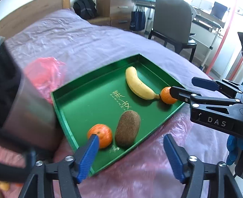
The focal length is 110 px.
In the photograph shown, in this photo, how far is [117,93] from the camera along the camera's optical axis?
0.285m

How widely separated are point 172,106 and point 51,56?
0.514 meters

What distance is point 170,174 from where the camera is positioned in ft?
0.517

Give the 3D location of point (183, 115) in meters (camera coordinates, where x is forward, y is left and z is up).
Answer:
(0.241, -0.151, -0.037)

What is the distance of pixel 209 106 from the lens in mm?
91

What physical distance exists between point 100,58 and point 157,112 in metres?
0.266

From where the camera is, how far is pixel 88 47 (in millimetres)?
443

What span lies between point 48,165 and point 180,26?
3.631 ft

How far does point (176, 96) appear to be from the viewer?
0.498 ft

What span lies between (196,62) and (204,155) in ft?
5.092

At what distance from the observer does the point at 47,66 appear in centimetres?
29.4

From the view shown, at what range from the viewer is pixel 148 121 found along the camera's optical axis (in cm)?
23.9

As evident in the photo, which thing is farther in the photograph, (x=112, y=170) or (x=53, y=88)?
(x=53, y=88)

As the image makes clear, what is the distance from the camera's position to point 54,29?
2.297 ft

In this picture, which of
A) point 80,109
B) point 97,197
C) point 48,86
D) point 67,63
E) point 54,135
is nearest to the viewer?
point 97,197

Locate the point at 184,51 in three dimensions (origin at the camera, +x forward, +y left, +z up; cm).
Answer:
(142.1, -93.9, 74.4)

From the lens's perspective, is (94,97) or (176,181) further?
(94,97)
